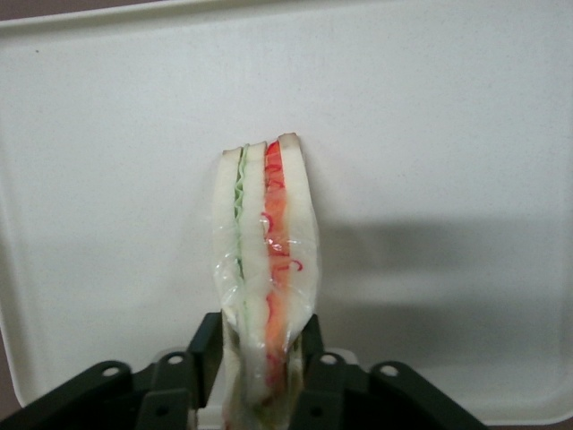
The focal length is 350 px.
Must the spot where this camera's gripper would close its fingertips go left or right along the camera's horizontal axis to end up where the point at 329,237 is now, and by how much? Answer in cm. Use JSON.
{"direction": "right", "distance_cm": 3.7}

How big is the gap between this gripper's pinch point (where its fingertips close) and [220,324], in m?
0.021

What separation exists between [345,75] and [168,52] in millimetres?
105

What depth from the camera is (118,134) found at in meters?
0.214

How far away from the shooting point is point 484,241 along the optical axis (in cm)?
20.8

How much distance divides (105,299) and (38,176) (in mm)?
90

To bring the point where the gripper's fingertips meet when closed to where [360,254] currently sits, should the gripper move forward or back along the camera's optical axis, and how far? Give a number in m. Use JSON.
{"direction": "forward", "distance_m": 0.051}

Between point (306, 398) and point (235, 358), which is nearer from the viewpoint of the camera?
point (306, 398)

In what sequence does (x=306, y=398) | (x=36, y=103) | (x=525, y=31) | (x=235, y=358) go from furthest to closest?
1. (x=36, y=103)
2. (x=525, y=31)
3. (x=235, y=358)
4. (x=306, y=398)

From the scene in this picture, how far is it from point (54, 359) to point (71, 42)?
21.1 centimetres

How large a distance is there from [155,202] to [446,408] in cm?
19.0

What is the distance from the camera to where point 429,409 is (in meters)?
0.091

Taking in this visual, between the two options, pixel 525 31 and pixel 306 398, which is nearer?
pixel 306 398

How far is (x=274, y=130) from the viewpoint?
0.678ft

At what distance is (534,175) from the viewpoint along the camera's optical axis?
0.200 meters

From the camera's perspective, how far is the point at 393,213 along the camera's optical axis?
0.687 feet

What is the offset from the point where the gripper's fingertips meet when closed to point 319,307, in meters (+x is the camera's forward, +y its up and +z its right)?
(0.059, -0.004, 0.031)

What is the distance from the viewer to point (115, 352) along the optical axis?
239mm

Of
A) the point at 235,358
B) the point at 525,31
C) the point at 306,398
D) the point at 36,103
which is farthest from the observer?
the point at 36,103

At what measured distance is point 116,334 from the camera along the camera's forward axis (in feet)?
0.777

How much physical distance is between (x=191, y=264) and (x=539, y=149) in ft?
0.722

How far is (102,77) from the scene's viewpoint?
0.686ft

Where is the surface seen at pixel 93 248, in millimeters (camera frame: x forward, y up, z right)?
(228, -19, -129)

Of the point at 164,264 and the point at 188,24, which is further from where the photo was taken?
the point at 164,264

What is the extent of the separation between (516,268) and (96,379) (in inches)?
8.80

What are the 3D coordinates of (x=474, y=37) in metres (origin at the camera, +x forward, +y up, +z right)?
(0.191, 0.101, 0.102)

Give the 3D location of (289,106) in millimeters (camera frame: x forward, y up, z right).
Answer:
(204, 67, 0)
